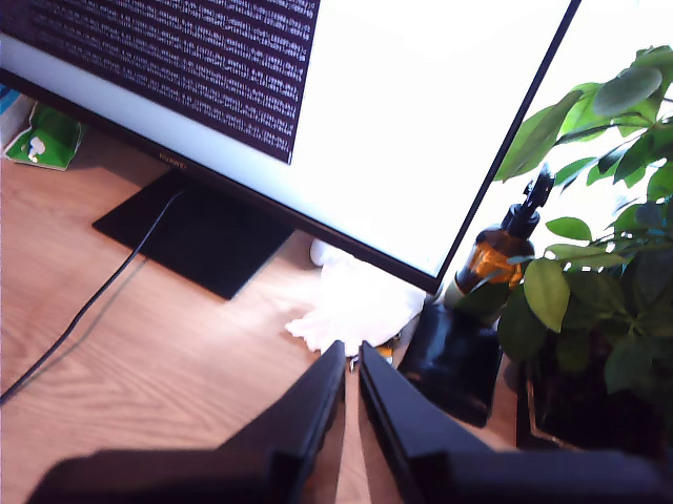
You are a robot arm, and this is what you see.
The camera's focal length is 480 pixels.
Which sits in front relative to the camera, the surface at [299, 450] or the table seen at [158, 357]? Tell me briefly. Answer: The surface at [299, 450] is nearer the lens.
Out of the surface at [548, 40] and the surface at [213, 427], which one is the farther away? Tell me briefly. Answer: Farther: the surface at [213, 427]
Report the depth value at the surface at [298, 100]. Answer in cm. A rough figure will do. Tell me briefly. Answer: I'd estimate 37 centimetres.
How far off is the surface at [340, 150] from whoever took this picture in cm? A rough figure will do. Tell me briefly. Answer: It's about 38 centimetres away.
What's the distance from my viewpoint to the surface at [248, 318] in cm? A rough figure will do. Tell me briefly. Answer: Roughly 49 centimetres from the viewpoint.
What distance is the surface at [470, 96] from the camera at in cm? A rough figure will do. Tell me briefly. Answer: It's about 31 centimetres away.
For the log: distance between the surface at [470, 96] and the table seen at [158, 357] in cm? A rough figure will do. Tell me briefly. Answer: Around 35 centimetres, point to point.
